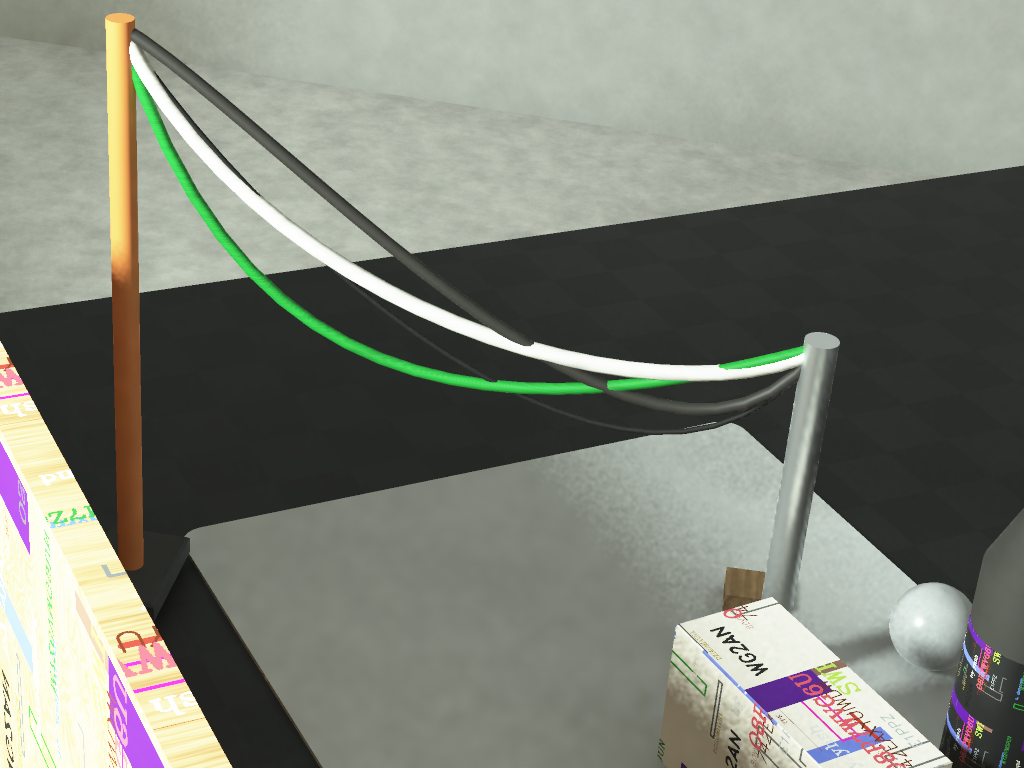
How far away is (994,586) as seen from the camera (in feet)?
3.532

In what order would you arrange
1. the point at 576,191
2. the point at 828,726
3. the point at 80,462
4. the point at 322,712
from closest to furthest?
the point at 828,726
the point at 322,712
the point at 80,462
the point at 576,191

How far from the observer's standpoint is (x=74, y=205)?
375.9 cm

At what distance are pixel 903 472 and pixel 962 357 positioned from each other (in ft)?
0.686

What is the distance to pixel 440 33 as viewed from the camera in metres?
4.270

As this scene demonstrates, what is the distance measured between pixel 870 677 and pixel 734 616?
16.8 centimetres

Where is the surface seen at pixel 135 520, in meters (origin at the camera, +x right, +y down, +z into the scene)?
(-0.241, 0.088, 1.303)

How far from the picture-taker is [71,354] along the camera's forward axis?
159.7 cm

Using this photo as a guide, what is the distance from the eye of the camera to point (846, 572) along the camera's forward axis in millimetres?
1408

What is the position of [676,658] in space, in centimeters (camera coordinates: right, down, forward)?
(9.5, 15.9, 117.9)

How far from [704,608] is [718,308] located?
45.1cm

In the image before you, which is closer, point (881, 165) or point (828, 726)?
point (828, 726)

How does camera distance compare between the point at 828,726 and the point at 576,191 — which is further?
the point at 576,191

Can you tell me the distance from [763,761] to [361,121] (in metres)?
3.218

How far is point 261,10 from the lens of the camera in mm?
4327

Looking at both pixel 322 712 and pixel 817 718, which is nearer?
pixel 817 718

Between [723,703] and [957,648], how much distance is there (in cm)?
21.8

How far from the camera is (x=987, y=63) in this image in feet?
13.331

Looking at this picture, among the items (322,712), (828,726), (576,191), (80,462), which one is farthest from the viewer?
(576,191)

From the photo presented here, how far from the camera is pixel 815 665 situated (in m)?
1.147

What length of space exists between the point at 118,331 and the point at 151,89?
0.524 ft

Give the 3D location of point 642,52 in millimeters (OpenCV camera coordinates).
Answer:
(270, -685, 4199)

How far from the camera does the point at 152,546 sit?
4.417 ft
